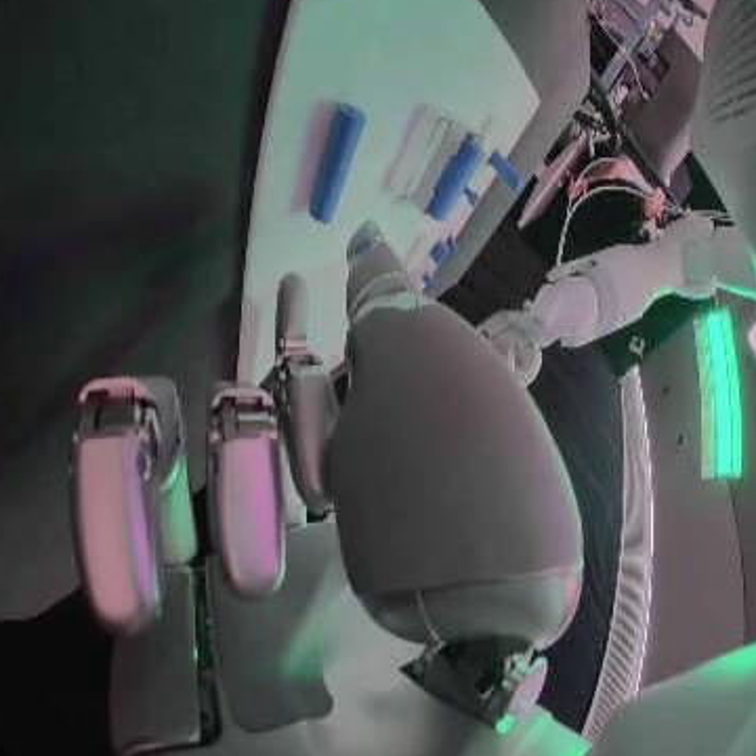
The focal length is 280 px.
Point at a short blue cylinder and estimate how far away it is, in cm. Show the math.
Pixel: (347, 122)
Edge pixels: (320, 221), (352, 106)
Size in the image = √((352 − 320)² + (221 − 106)²) = 119 px
Actual size ≈ 4.8 cm
Distance from the camera = focal length × actual size / size in the image = 280 × 4.8 / 119 = 11.3 cm
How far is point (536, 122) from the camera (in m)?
0.317
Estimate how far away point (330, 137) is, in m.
0.114
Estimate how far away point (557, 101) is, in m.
0.316
